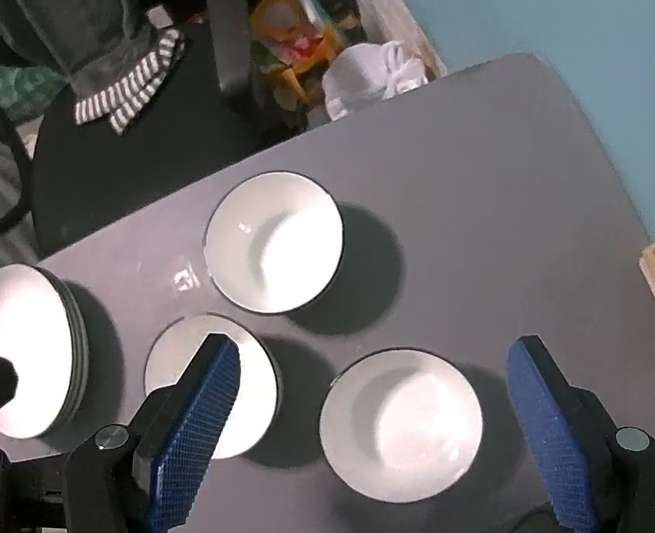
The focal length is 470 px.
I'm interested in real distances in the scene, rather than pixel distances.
The segment joining the point at [540, 25] and the point at [424, 263] has a length of 249 millimeters.
Of the point at [105, 79] and the point at [540, 25], the more remote from the camera is the point at [105, 79].
The distance between the lens and the point at [424, 263] is 379 millimeters.
The distance of the point at [120, 204] from the point at [105, 79] is about 252 millimeters.
